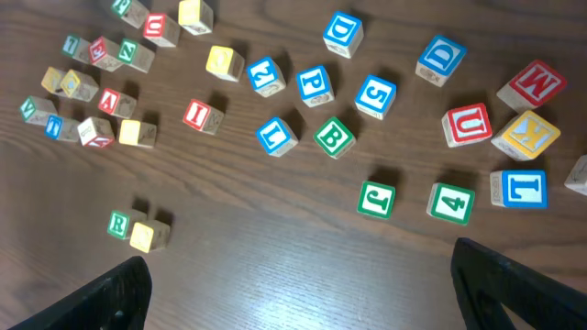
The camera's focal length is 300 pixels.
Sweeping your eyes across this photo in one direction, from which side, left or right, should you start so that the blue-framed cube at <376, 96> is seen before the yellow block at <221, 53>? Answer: right
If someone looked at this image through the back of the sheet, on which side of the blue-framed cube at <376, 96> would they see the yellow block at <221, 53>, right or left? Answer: right
